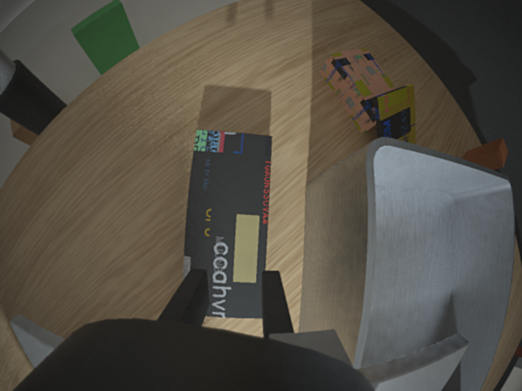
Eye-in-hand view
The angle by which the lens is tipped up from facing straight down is 12°.
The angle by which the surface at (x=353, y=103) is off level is 90°.
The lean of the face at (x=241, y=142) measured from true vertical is 90°.
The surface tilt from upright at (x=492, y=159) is 0°.
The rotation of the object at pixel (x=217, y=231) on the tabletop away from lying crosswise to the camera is 87°.
